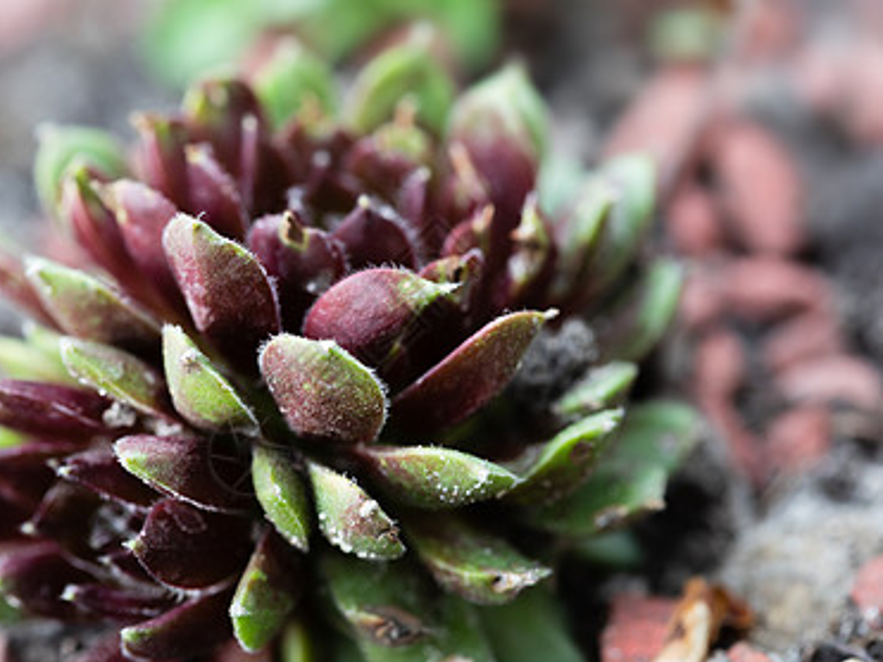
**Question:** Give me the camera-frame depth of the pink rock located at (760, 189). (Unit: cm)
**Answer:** around 15.4 centimetres

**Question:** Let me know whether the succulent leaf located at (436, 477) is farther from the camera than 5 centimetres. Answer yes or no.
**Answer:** yes

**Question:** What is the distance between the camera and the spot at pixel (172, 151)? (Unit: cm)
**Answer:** around 11.9 centimetres

